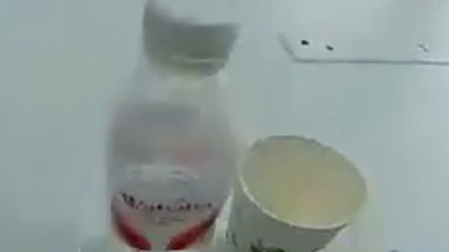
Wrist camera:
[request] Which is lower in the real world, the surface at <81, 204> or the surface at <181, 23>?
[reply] The surface at <81, 204>.
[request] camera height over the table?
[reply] 23.2 cm.
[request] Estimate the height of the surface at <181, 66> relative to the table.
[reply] 16.0 cm.
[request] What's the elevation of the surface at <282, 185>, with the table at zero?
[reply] 6.1 cm.
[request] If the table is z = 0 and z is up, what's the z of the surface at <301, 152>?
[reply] 7.6 cm.
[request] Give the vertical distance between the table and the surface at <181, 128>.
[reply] 13.6 cm.
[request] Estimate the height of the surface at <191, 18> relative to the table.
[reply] 17.5 cm.
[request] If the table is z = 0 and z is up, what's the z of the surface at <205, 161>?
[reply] 12.1 cm.
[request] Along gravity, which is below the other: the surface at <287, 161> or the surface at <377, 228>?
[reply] The surface at <377, 228>.
